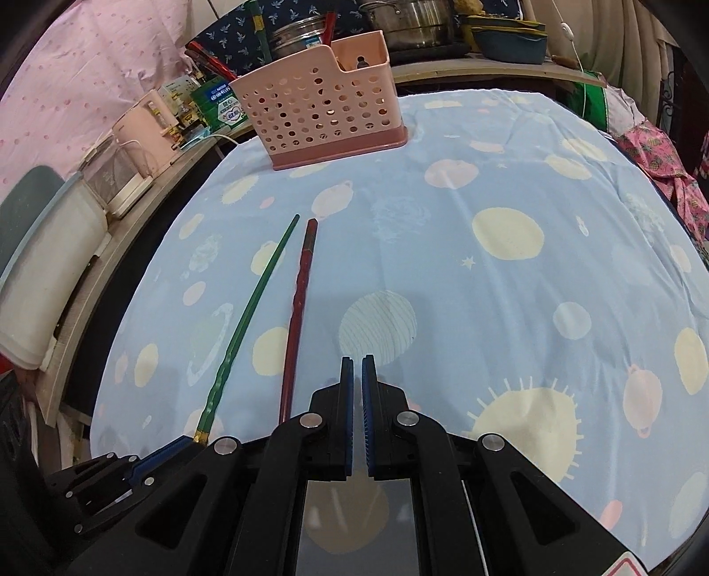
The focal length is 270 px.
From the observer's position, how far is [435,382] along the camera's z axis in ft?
0.43

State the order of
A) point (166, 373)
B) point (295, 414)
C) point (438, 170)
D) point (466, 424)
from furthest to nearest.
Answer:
point (438, 170)
point (166, 373)
point (295, 414)
point (466, 424)

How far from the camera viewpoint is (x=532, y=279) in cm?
14.3

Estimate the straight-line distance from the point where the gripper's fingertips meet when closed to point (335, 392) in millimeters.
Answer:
35

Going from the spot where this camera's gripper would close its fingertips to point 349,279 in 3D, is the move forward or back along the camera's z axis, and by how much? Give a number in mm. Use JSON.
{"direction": "forward", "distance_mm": 56}

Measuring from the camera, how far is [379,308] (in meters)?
0.17

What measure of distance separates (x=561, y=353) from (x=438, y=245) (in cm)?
10.6

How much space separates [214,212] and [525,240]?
35.2 centimetres

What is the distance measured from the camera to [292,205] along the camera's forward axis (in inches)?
10.37

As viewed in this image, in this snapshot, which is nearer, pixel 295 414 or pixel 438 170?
pixel 295 414

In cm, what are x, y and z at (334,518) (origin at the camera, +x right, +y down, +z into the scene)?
(-1.1, 10.9, 10.4)

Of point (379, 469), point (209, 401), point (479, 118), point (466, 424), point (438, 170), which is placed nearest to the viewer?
point (379, 469)

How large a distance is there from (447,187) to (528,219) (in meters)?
0.07

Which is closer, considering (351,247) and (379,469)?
(379,469)

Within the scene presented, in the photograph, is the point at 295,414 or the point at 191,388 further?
the point at 191,388

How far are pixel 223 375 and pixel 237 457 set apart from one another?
12.9 cm

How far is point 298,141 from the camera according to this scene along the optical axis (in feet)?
0.98

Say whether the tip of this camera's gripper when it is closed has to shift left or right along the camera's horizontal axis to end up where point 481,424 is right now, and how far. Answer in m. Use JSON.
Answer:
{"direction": "right", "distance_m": 0.059}

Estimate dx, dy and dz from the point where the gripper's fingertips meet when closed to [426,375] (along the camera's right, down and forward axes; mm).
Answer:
(35, 3, 6)

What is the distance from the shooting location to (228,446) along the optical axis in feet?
0.21

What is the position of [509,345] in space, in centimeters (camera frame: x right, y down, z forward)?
(8.1, 2.5, 12.8)

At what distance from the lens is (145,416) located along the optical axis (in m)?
0.17

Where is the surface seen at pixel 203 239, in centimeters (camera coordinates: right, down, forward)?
(-18.5, -7.1, 29.1)

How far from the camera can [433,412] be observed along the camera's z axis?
123mm

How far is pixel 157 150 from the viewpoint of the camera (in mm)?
542

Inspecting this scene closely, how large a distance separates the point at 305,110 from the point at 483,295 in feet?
0.90

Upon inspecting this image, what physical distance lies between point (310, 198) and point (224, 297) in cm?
12.7
